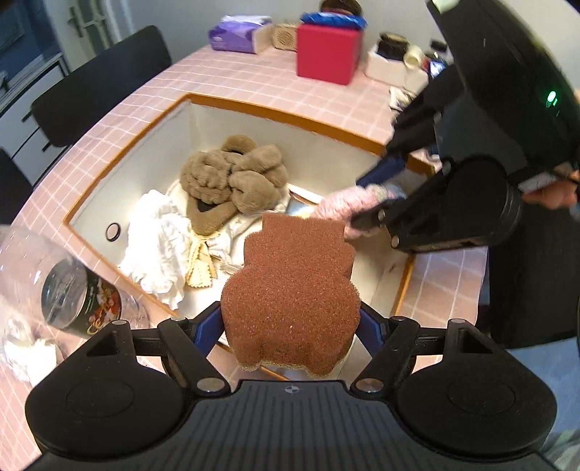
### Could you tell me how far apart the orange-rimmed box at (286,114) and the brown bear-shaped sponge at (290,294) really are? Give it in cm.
19.6 cm

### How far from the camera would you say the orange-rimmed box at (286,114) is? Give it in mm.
253 mm

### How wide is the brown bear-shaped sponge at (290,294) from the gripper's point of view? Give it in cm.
6.9 cm

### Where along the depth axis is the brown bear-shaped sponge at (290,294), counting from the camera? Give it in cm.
13.2 cm

